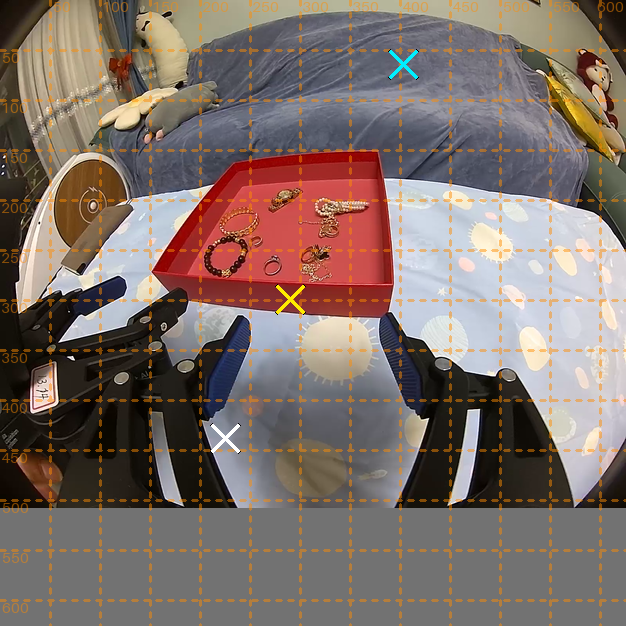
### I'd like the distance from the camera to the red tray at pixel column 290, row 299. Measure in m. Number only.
0.201

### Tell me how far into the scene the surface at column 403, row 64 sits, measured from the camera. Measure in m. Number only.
0.776

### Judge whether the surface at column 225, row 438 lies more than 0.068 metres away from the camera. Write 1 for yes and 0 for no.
1

